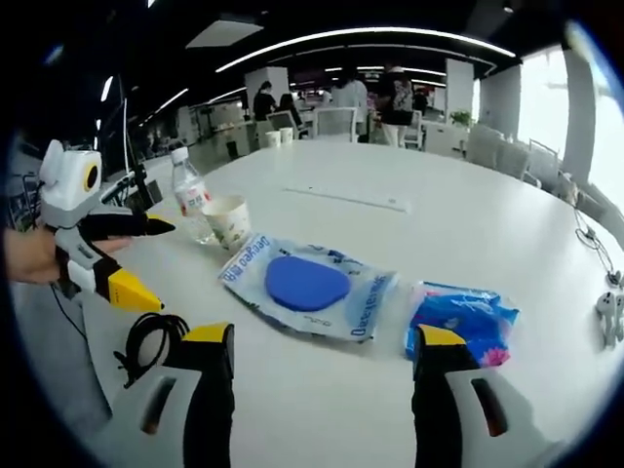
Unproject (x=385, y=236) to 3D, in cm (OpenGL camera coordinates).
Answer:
(10.4, 0.2, -32.5)

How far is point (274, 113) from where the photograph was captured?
246.8cm

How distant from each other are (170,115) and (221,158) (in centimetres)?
204.8

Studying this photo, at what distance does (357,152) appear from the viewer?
76.6 centimetres

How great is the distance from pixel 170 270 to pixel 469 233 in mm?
544

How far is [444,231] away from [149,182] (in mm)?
2177

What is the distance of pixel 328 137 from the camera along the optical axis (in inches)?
77.76

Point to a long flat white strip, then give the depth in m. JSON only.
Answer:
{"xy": [344, 198], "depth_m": 0.437}

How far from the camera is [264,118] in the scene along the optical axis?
8.922 ft

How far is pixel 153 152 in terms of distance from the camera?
11.121ft

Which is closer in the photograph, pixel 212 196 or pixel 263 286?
pixel 263 286

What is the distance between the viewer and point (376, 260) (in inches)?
11.08

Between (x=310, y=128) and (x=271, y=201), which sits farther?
(x=310, y=128)

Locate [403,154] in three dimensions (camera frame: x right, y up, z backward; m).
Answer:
(0.336, 0.343, -0.752)

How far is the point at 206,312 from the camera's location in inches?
8.70

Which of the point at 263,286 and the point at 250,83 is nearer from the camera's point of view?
the point at 263,286

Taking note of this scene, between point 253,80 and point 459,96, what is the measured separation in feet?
17.575

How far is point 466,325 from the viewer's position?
6.47 inches
